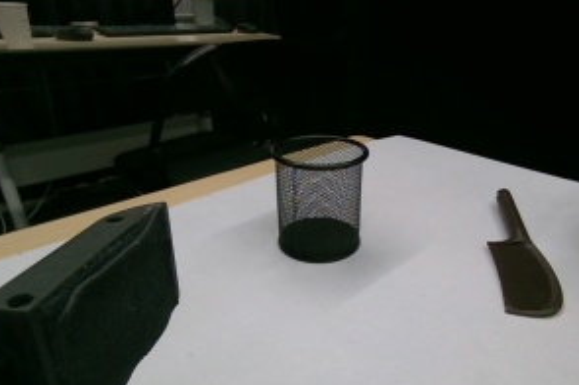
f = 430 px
<question>How much does the cup at pixel (332, 230) measure along its longest side? (in mm)</question>
<answer>126 millimetres</answer>
<question>Tell me if the cup at pixel (332, 230) would slide into a 50 millimetres opening without touching the sides.</question>
<answer>nope</answer>
